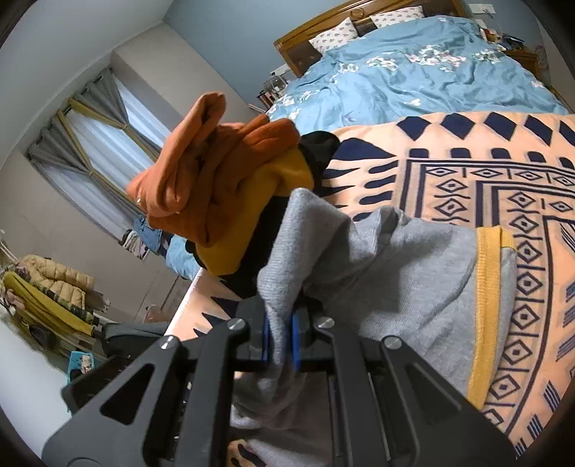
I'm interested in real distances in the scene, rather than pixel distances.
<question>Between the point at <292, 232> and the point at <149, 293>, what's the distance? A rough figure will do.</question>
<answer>~93 inches.</answer>
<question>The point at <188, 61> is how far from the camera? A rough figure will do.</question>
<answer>~78 inches.</answer>
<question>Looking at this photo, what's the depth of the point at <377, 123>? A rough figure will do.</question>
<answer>~22 inches.</answer>
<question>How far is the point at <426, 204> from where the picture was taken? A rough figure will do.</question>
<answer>~9 inches.</answer>
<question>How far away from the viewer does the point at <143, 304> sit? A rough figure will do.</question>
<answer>~74 inches.</answer>
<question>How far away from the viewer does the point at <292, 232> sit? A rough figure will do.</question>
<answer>~4 inches.</answer>
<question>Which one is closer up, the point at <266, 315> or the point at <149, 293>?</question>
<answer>The point at <266, 315>.</answer>
